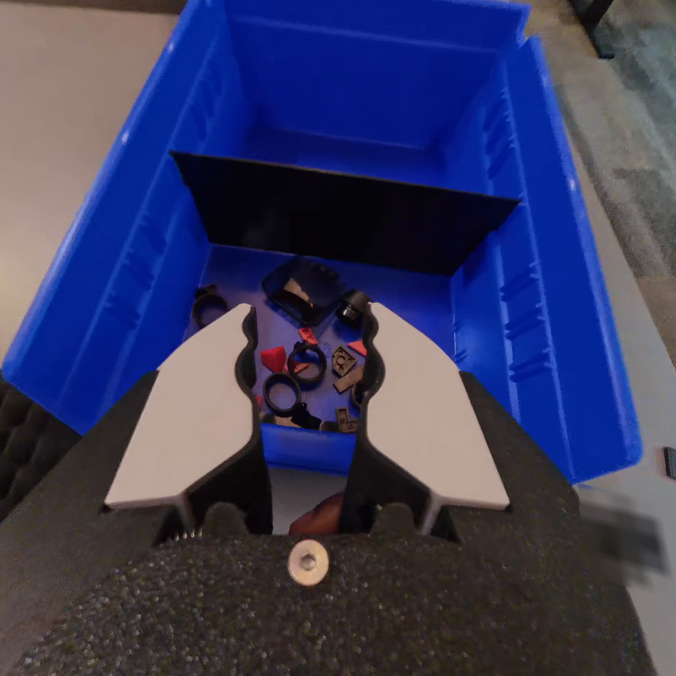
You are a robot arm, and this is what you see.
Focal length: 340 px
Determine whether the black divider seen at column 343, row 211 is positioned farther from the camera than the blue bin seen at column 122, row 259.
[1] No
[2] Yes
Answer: [2] Yes
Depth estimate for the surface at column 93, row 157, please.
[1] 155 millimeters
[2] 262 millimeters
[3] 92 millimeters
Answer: [2] 262 millimeters
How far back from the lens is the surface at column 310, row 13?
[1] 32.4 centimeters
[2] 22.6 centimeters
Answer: [2] 22.6 centimeters
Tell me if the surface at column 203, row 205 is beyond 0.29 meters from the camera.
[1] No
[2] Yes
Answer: [1] No
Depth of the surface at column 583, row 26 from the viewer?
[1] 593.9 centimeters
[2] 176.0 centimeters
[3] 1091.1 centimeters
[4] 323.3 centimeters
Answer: [2] 176.0 centimeters
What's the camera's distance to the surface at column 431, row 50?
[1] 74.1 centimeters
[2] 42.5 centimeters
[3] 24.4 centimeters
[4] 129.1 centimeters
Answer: [3] 24.4 centimeters
